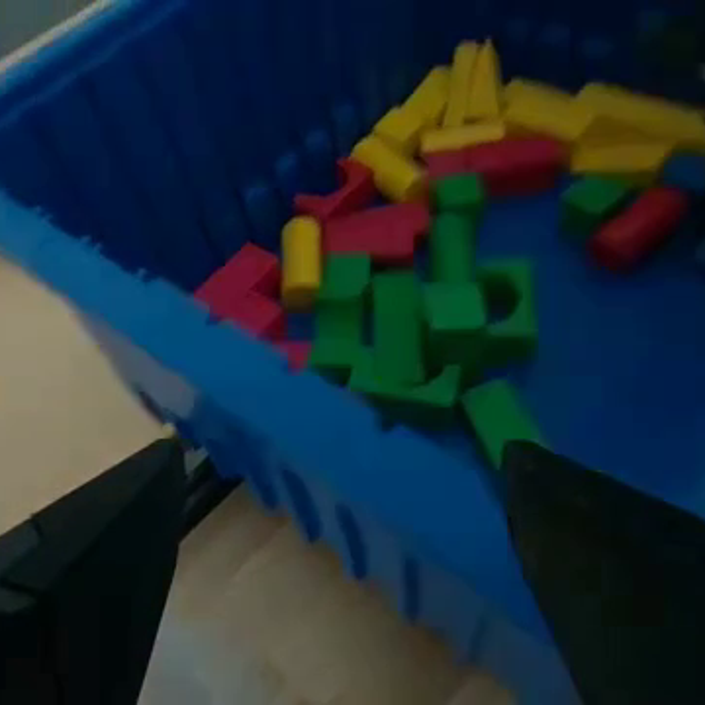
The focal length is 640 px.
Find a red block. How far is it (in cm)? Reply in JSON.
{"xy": [637, 232], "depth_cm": 40.3}
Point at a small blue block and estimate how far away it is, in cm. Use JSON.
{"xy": [690, 169], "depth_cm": 41.7}
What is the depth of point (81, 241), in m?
0.225
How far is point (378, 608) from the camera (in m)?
0.338
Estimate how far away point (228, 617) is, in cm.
35.5
